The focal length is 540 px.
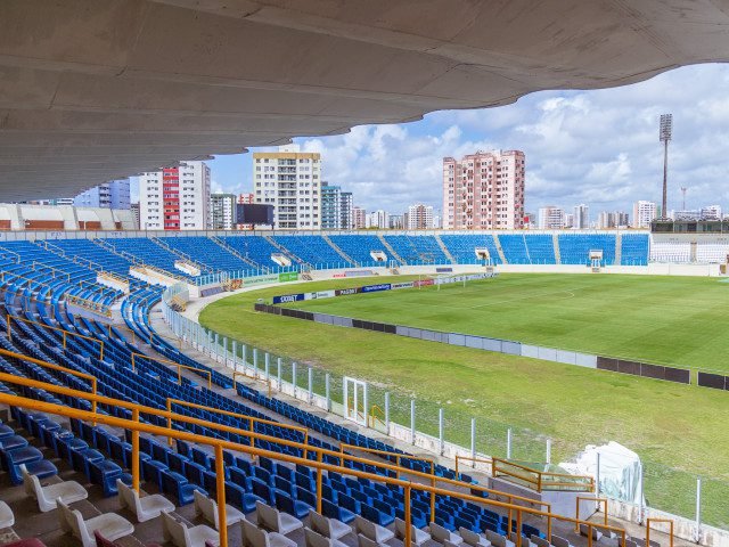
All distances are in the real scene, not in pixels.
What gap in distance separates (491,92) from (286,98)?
8.97ft

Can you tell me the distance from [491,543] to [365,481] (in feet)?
8.86

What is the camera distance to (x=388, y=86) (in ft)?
21.7

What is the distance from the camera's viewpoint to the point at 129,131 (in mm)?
9094

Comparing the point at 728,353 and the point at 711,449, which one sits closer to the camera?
the point at 711,449

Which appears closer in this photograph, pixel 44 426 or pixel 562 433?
pixel 44 426

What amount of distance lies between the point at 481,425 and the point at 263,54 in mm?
13094

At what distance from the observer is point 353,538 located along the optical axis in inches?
277

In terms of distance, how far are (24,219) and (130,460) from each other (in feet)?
242

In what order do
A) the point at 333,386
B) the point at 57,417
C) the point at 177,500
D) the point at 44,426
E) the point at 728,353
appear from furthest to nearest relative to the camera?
the point at 728,353
the point at 333,386
the point at 57,417
the point at 44,426
the point at 177,500

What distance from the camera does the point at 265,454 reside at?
5.07 meters

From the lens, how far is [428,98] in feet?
24.1

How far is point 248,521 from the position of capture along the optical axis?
6.17 m

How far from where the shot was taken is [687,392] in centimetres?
2133

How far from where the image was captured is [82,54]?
5039mm

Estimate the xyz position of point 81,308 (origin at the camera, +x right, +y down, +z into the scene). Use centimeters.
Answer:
(-1531, 188, 2947)

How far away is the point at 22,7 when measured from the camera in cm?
427

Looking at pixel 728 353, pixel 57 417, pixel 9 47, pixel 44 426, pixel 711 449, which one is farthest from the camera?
pixel 728 353

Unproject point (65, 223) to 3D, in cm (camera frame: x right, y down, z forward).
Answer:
(-4050, -671, 7381)

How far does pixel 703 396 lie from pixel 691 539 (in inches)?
468

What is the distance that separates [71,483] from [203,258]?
59.2 metres

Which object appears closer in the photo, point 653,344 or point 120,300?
point 653,344

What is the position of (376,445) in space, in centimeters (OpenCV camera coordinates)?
(31, 445, 1416)
